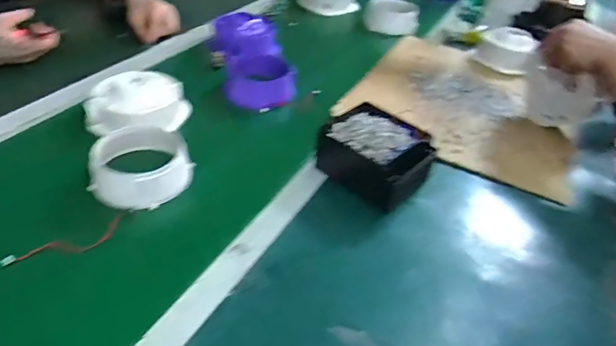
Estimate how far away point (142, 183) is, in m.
0.590
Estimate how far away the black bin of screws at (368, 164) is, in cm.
65.4
